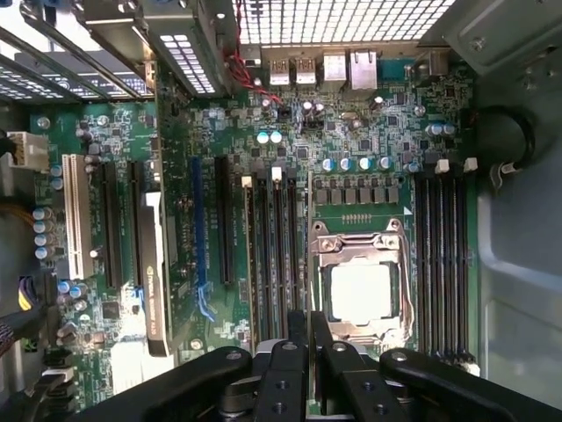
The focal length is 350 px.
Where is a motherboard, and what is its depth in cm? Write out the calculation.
Pixel: (207, 219)
Opposite edges: (38, 247), (475, 193)
Size in pixels = √((475 − 38)² + (247 − 193)²) = 440 px
Physical size ≈ 32.0 cm
Depth = focal length × physical size ÷ size in pixels = 350 × 32.0 ÷ 440 = 25.5 cm
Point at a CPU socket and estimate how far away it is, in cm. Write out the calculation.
Pixel: (363, 298)
Opposite edges: (317, 286), (409, 282)
Size in pixels = √((409 − 317)² + (286 − 282)²) = 92 px
Physical size ≈ 6.8 cm
Depth = focal length × physical size ÷ size in pixels = 350 × 6.8 ÷ 92 = 25.9 cm
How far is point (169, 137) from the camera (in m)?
0.19
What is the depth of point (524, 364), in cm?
21.5
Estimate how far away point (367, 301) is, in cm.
25.0
